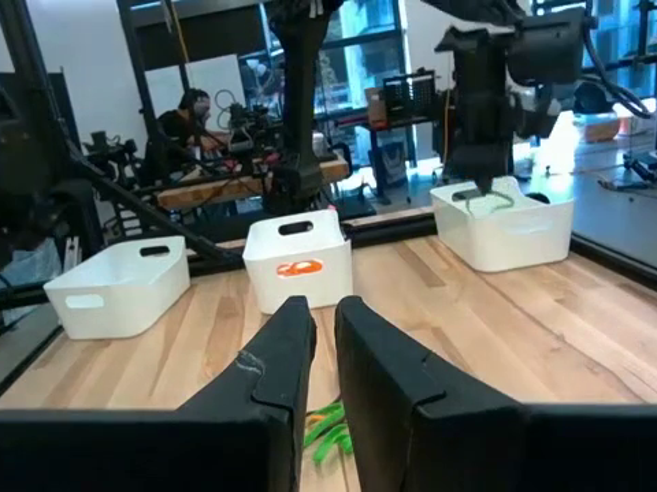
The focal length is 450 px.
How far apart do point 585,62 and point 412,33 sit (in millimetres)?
3483

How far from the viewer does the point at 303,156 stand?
707 millimetres

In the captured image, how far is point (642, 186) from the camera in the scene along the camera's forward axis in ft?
10.775

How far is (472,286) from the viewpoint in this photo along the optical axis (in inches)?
22.70

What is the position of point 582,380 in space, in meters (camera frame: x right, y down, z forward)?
(0.205, 0.109, 0.379)

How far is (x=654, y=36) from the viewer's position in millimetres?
3325

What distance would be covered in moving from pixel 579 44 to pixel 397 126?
3193 millimetres

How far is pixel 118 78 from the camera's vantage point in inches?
121.34

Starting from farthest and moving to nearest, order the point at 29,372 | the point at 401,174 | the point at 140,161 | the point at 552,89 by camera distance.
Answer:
the point at 401,174 → the point at 140,161 → the point at 552,89 → the point at 29,372

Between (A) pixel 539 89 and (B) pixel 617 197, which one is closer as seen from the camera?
(A) pixel 539 89

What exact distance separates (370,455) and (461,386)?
25 millimetres

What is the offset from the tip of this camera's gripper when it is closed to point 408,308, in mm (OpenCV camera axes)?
(94, 55, 433)

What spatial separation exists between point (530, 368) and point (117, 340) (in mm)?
481

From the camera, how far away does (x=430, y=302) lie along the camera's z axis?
0.547 meters

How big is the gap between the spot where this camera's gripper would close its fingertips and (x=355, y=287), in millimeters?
516

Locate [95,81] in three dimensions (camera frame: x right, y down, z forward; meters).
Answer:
(-1.687, -1.195, 3.074)

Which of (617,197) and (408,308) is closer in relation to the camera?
(408,308)

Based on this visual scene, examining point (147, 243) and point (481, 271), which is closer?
point (481, 271)

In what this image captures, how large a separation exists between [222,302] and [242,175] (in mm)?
1255

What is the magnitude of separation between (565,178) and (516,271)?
12.326ft

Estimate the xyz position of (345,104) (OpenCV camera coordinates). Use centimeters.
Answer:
(13.6, -119.2, 378.7)

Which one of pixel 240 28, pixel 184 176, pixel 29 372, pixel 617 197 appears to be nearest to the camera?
pixel 29 372

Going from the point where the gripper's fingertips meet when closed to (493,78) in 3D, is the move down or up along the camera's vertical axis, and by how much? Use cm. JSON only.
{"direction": "up", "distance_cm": 21.1}

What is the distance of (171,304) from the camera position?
2.143 feet

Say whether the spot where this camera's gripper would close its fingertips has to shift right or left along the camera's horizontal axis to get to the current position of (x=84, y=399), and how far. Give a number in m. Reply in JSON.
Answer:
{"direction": "left", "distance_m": 0.256}

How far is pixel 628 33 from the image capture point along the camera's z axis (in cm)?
383.7

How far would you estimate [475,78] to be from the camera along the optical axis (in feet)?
1.750
